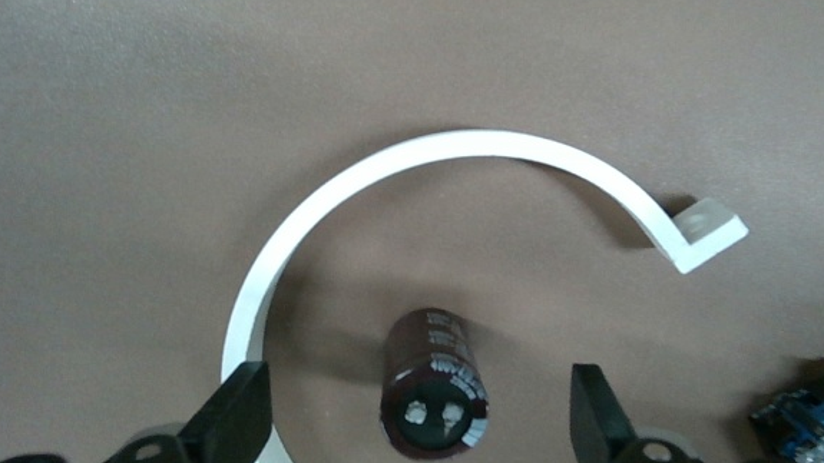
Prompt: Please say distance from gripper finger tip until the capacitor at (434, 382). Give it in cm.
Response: 2.0 cm

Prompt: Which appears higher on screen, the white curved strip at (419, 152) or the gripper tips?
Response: the white curved strip at (419, 152)

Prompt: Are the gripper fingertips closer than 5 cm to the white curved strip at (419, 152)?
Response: nope

